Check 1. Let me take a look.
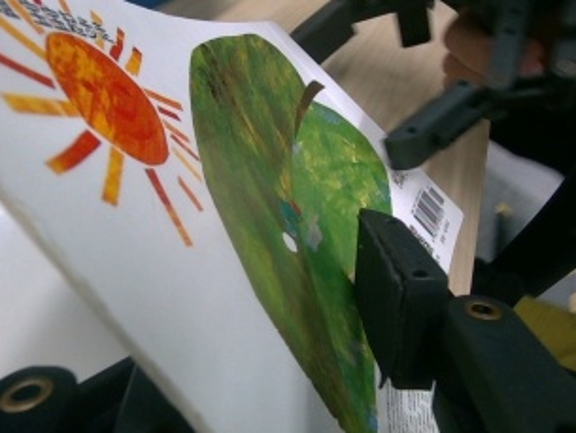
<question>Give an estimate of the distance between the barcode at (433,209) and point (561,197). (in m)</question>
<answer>0.271 metres</answer>
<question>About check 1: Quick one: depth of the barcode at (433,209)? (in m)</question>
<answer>0.205 metres</answer>
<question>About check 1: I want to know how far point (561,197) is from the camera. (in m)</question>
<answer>0.398 metres</answer>
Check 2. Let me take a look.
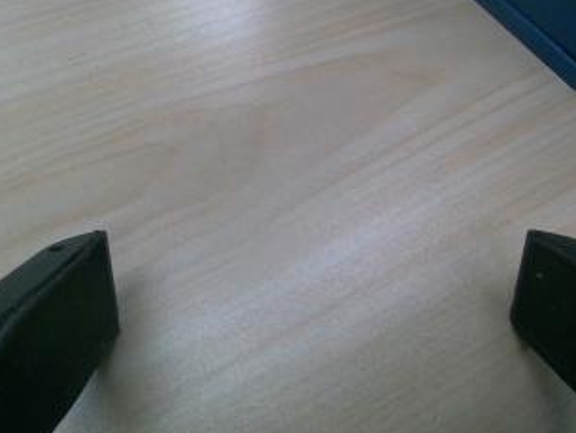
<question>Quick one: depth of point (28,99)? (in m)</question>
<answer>0.128 metres</answer>
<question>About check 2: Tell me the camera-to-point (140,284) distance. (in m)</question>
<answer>0.101 metres</answer>
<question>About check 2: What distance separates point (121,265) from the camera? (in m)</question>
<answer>0.103 metres</answer>
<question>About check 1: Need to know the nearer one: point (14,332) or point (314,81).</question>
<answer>Point (14,332)</answer>
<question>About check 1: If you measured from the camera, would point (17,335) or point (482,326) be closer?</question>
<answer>Point (482,326)</answer>
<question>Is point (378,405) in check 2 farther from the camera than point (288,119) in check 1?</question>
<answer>No</answer>
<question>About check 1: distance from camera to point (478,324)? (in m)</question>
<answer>0.066 metres</answer>
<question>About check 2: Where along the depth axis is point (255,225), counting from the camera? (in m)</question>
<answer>0.110 metres</answer>
